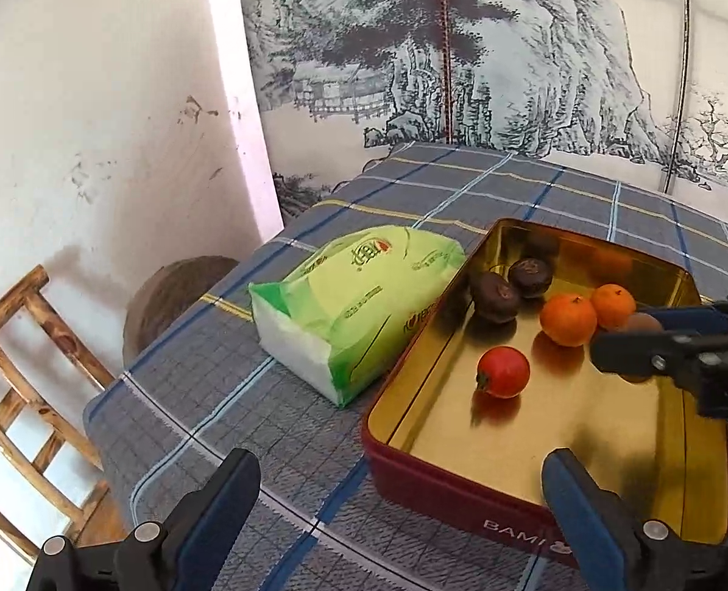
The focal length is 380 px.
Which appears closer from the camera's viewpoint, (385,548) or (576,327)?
(385,548)

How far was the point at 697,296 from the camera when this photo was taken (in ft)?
0.647

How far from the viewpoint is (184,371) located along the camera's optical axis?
0.265 metres

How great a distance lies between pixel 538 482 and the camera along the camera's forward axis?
0.533ft

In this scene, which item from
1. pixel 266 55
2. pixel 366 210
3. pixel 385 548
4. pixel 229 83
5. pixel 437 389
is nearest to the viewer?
pixel 385 548

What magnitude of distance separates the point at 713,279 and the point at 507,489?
36.9 cm

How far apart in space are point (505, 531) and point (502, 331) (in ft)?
0.511

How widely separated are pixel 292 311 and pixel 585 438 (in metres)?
0.187

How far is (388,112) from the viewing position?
78.2cm

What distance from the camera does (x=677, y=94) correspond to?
0.477 m

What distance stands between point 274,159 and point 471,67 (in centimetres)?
56.6

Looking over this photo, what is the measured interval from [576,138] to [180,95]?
90.6cm

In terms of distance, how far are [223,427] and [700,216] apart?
0.713 m

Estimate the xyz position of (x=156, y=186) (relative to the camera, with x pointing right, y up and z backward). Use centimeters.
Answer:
(-49.7, 27.4, -77.5)

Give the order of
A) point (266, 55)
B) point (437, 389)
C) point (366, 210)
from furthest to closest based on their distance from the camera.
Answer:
point (266, 55), point (366, 210), point (437, 389)

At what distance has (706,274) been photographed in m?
0.298

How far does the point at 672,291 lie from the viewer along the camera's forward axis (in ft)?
0.773

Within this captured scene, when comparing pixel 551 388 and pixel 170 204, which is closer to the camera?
pixel 551 388

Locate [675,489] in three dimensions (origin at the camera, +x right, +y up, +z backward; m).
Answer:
(0.175, -0.104, -0.135)

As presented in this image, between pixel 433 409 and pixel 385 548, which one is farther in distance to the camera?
pixel 433 409

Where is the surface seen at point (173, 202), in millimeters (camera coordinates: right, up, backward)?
(-474, 244, -834)

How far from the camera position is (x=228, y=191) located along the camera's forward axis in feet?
3.233

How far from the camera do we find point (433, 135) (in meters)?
0.776
